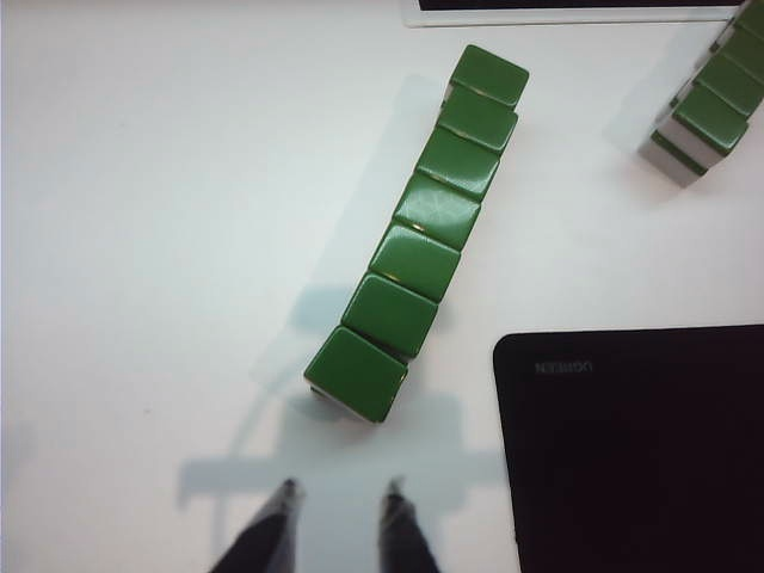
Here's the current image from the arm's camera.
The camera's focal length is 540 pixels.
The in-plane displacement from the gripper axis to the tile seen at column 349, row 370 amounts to 1 cm to the left and 9 cm down.
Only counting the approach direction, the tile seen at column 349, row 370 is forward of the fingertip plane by 15 cm.
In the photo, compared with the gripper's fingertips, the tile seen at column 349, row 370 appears higher.
